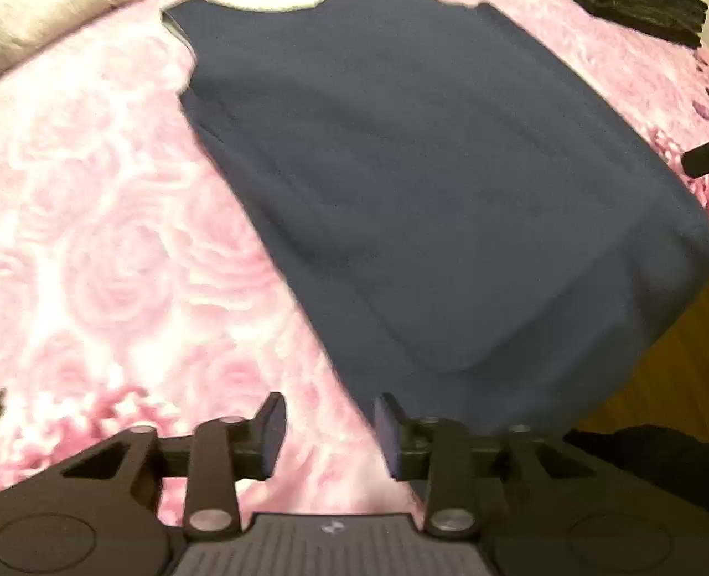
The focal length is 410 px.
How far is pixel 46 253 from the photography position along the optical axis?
27.6cm

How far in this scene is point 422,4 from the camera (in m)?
0.457

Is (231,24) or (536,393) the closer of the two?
(536,393)

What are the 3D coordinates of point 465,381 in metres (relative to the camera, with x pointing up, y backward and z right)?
(-0.060, -0.256, 0.072)

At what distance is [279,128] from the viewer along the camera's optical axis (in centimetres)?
33.4

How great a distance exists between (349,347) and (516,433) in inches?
6.78

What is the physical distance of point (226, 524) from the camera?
57 millimetres

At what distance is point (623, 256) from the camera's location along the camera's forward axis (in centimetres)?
30.1

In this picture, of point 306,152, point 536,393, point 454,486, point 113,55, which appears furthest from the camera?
point 113,55

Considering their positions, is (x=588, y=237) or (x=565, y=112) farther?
(x=565, y=112)

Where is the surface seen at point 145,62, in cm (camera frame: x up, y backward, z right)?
(26.6, -38.2, -23.8)

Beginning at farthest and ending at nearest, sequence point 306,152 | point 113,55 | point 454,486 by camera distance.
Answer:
point 113,55
point 306,152
point 454,486

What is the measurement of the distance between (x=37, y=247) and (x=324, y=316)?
0.260 metres

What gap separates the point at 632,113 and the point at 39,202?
0.670 metres

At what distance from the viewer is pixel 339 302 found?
0.890ft

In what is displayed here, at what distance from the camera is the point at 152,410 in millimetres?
234

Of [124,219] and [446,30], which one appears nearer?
[124,219]

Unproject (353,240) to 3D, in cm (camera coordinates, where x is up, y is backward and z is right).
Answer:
(3.4, -28.9, 0.0)

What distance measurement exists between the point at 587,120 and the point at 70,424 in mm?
549

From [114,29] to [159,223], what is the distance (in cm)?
38.1

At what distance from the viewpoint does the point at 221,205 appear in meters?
0.301

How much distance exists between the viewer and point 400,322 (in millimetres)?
267

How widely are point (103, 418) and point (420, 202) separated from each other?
0.908ft
